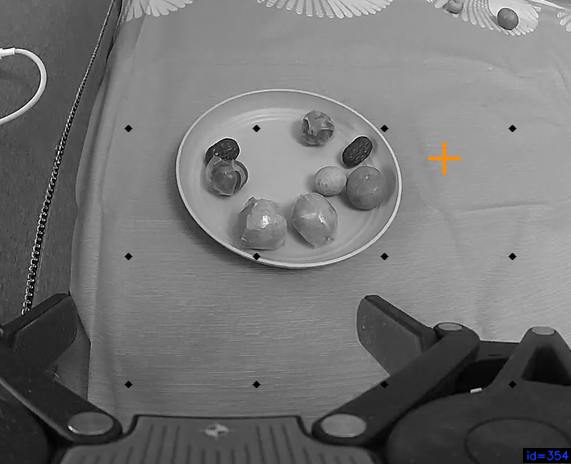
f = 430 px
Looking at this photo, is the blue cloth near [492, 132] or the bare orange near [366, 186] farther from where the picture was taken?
The blue cloth.
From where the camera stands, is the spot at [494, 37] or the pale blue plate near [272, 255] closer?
The pale blue plate near [272, 255].
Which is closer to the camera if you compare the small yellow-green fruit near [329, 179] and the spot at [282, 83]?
The small yellow-green fruit near [329, 179].
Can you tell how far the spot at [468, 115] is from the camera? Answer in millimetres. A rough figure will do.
470 millimeters.
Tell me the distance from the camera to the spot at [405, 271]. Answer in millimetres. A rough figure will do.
354 millimeters.
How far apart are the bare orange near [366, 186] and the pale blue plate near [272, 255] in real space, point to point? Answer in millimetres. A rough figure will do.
101 millimeters.
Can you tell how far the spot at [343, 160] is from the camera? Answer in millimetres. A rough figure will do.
403 millimeters.
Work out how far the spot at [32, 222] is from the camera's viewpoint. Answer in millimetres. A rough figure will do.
275 millimeters.
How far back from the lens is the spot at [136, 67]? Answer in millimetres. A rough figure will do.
459 millimeters.
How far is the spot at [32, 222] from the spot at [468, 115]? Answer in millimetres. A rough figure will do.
470 millimeters.
